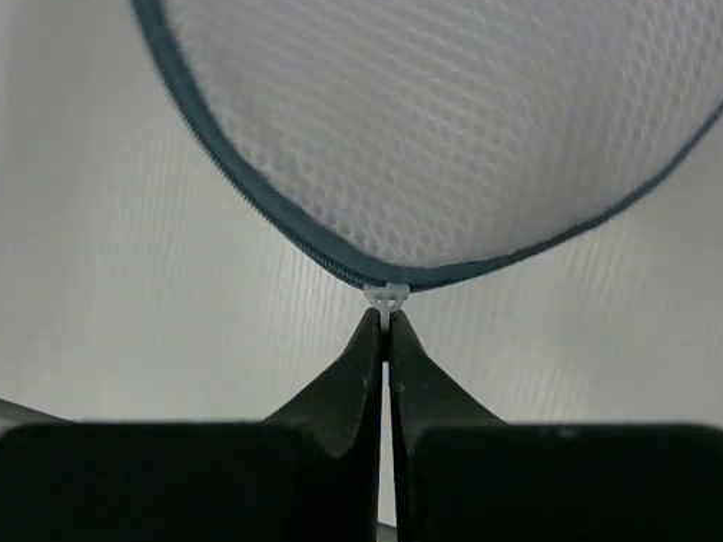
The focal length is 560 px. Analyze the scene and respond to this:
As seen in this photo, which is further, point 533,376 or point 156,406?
point 156,406

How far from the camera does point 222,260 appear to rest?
31.1 cm

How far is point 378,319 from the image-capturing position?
5.33 inches

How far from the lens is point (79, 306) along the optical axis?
0.342 meters

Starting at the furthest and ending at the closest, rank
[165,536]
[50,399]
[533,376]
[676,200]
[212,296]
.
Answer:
[50,399] → [212,296] → [533,376] → [676,200] → [165,536]

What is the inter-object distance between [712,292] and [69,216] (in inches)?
13.69

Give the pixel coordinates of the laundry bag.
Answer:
[467, 73]

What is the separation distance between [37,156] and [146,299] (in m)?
0.105

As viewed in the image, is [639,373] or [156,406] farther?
[156,406]

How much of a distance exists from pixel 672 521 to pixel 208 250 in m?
0.302

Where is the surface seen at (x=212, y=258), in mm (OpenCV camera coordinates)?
(-82, -7, 313)

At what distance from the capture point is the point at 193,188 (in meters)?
0.307

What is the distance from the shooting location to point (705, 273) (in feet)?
0.826

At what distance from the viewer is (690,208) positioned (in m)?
0.247

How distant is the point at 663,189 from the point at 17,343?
1.253 feet

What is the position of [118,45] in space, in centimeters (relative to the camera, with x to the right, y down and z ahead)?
(-13.2, -12.3, 30.1)

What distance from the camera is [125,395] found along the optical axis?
0.347 metres

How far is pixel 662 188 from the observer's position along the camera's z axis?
0.812 ft
